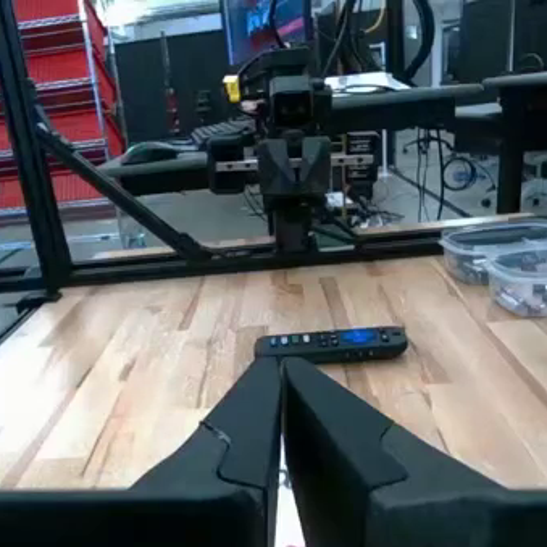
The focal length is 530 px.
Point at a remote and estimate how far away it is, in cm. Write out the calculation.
Position in the image: (368, 344)
Edge pixels: (255, 352), (406, 341)
Size in pixels = sqrt((406 - 255)^2 + (352 - 341)^2) = 151 px
True size ≈ 13.6 cm
Distance from the camera = focal length * true size / size in pixels = 530 * 13.6 / 151 = 47.7 cm
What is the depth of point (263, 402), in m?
0.080
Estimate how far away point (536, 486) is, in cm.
31.7
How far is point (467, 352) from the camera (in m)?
0.476
